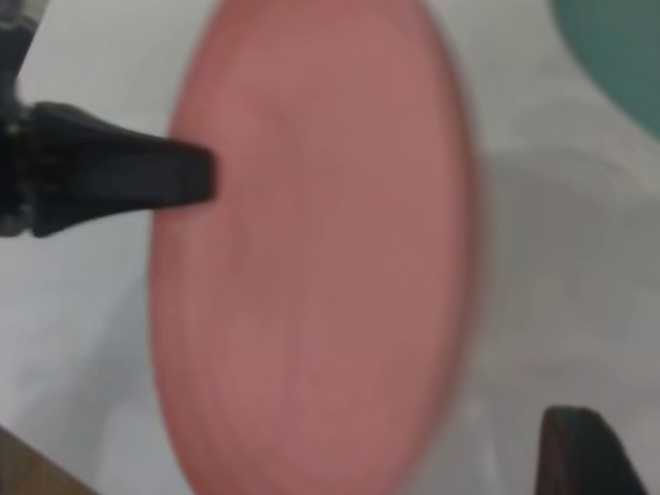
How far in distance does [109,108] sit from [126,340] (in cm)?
21.3

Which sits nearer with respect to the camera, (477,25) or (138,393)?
(477,25)

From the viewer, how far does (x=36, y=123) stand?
33.2 centimetres

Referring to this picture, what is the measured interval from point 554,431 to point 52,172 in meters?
0.27

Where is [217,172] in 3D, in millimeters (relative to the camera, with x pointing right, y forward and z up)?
(-48, 356, 32)

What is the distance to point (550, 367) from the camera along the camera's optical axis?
15.14 inches

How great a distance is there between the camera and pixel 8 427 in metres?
0.65

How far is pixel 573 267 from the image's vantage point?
394mm

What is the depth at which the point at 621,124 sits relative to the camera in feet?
1.32

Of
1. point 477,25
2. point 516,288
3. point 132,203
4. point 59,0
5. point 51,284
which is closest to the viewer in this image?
point 132,203

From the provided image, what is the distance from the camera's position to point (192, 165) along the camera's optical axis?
0.35 metres

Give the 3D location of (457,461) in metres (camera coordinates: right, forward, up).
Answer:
(0.061, 0.399, -0.103)

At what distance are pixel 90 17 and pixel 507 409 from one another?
0.56 meters

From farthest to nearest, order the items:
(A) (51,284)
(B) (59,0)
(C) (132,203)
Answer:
(B) (59,0) > (A) (51,284) > (C) (132,203)

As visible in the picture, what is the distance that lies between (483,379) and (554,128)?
13.3cm

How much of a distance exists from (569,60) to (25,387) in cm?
47.3

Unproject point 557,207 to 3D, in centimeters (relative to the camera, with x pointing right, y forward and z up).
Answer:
(11.2, 41.0, 1.9)

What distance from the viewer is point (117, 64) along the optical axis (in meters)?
0.71

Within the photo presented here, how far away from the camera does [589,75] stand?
32.0cm

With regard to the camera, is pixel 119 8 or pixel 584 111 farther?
pixel 119 8

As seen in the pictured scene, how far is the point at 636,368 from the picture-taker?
36.0 cm

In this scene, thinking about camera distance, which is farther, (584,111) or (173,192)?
(584,111)

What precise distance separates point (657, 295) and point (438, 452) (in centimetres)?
12.8
